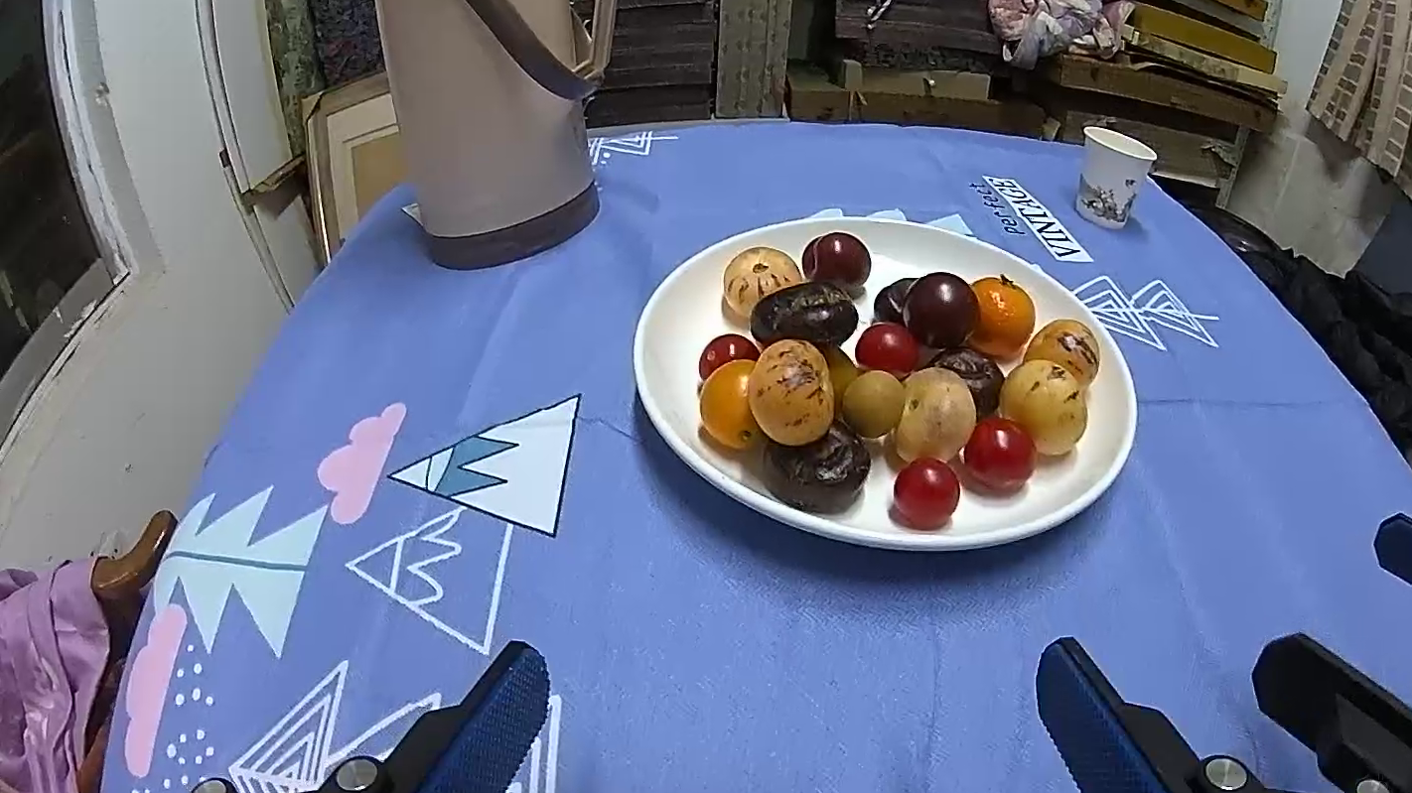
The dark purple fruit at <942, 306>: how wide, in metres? 0.037 m
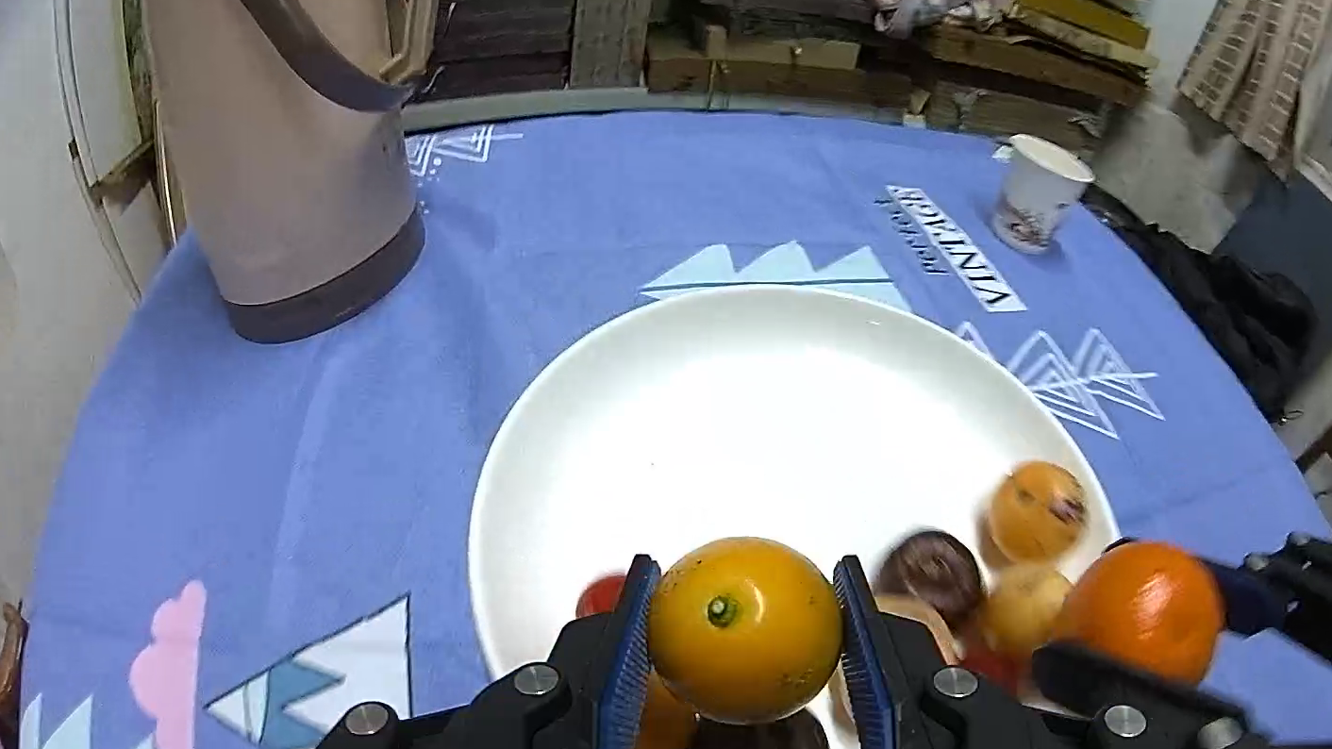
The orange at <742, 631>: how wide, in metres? 0.035 m
